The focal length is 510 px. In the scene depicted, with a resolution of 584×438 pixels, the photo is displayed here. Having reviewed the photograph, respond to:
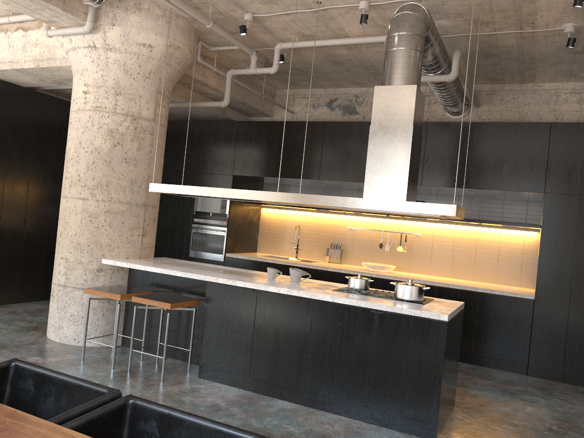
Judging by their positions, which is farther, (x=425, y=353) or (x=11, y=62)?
(x=11, y=62)

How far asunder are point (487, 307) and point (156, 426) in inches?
203

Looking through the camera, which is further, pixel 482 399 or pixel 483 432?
pixel 482 399

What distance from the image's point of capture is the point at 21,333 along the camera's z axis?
18.6 ft

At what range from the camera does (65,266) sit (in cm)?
547

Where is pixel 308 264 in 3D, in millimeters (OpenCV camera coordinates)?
(239, 660, 7321)

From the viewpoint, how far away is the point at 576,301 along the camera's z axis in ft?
19.2

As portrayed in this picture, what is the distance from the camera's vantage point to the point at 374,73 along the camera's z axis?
7357 mm

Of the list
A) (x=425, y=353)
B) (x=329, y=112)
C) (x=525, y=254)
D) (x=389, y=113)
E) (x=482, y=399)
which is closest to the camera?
(x=425, y=353)

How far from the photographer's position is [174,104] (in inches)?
272

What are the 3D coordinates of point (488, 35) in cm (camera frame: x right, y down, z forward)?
(217, -202, 562)

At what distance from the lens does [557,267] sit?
5.94 metres

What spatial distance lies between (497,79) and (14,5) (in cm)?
594

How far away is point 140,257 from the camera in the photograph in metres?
5.70

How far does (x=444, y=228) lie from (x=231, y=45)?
3.96 m

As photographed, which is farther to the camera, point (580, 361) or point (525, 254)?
point (525, 254)

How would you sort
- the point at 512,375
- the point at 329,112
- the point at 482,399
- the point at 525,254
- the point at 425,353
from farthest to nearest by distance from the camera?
the point at 329,112 → the point at 525,254 → the point at 512,375 → the point at 482,399 → the point at 425,353

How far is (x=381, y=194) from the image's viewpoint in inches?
172

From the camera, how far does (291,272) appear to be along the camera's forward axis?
16.0 ft

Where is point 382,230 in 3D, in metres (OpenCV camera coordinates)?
(1.39, 0.18, 7.86)

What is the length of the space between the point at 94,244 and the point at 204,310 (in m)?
1.57

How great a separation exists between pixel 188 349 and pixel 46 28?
3.66m

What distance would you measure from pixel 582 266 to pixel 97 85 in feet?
18.9
